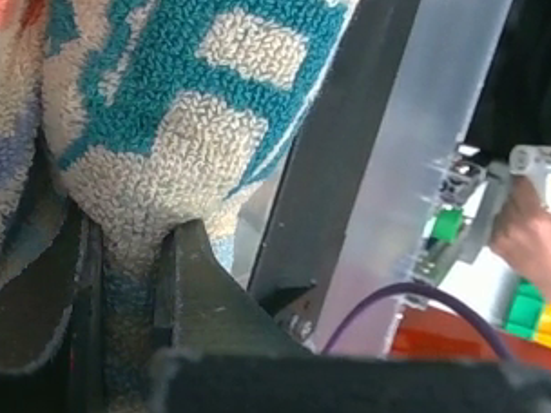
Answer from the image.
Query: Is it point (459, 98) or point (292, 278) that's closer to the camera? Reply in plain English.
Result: The closer one is point (292, 278).
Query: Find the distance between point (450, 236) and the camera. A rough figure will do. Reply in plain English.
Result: About 885 mm.
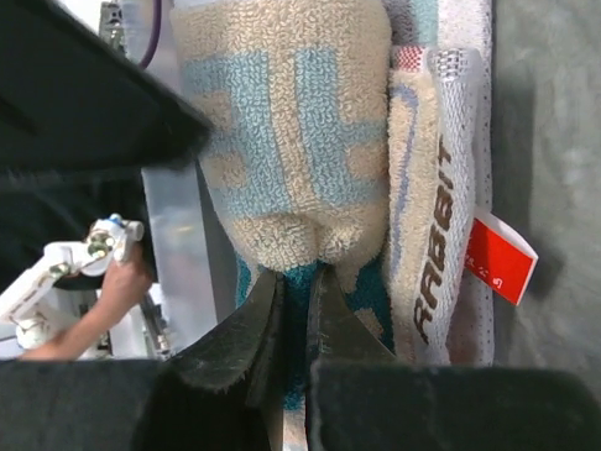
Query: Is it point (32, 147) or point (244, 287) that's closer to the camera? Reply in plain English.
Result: The closer one is point (32, 147).
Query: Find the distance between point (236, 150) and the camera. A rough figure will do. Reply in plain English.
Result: About 120 mm.
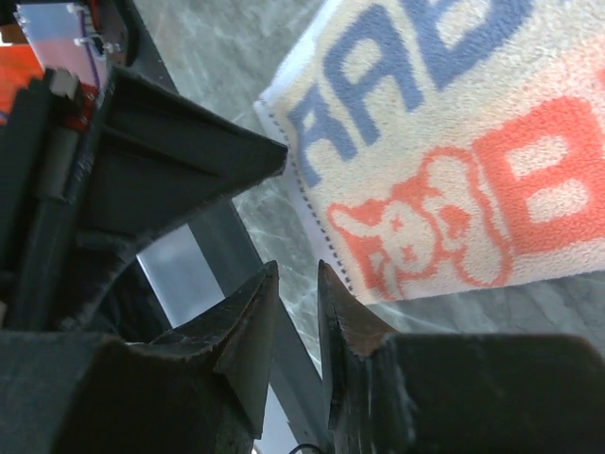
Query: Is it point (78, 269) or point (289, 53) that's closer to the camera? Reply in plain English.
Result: The closer one is point (78, 269).
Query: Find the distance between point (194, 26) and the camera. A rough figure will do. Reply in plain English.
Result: About 244 mm.
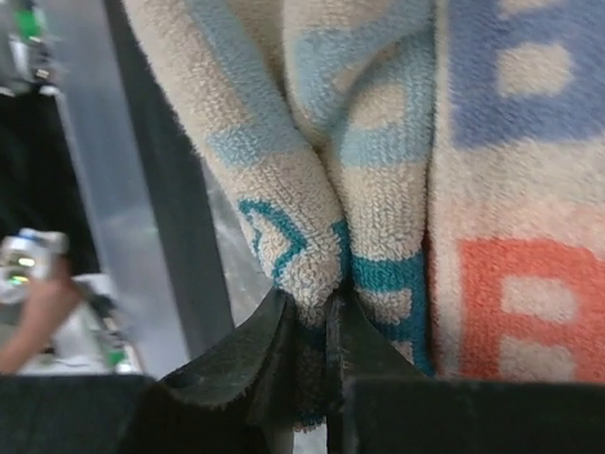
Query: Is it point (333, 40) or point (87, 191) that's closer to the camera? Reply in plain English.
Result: The closer one is point (333, 40).
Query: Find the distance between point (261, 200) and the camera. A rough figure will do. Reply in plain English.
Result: About 119 mm.
